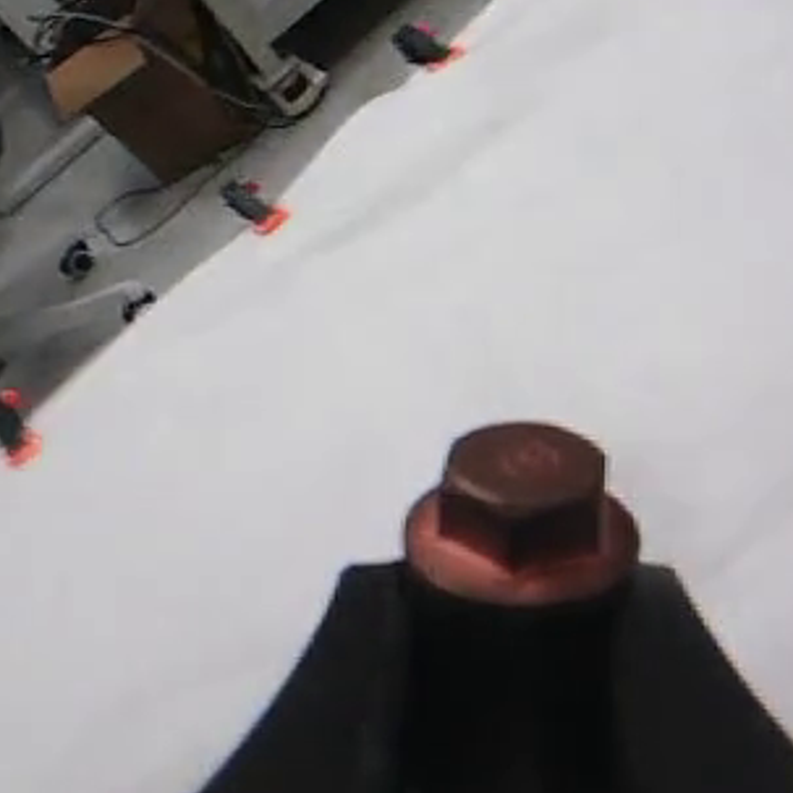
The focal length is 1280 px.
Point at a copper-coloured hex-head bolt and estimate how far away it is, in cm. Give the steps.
Location: (524, 522)
Endpoints: (412, 514), (626, 514)
Size in pixels = 626 − 412 = 214 px
True size ≈ 1.8 cm
Distance = focal length × true size / size in pixels = 1280 × 1.8 / 214 = 10.8 cm
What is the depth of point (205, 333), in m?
0.640
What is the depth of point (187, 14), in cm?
248.0
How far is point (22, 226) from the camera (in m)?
2.857
